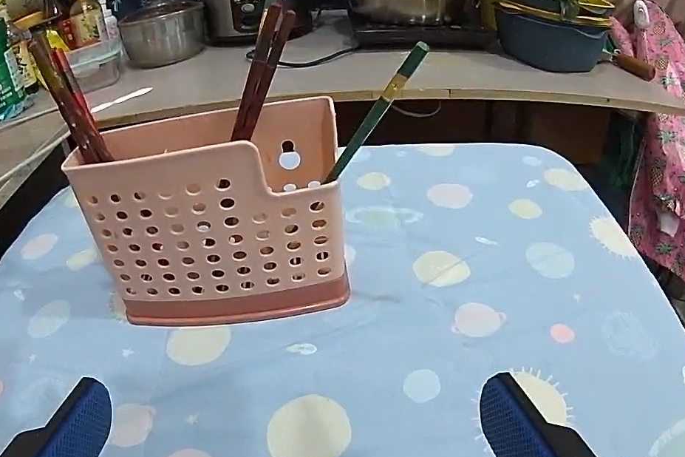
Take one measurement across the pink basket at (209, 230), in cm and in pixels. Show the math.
Real span ≈ 15.9 cm
Edges: (194, 115), (226, 322)
Span in pixels = √((226 − 194)² + (322 − 115)²) = 209 px
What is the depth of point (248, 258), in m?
0.318
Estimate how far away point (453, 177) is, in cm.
47.5
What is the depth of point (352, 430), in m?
0.269
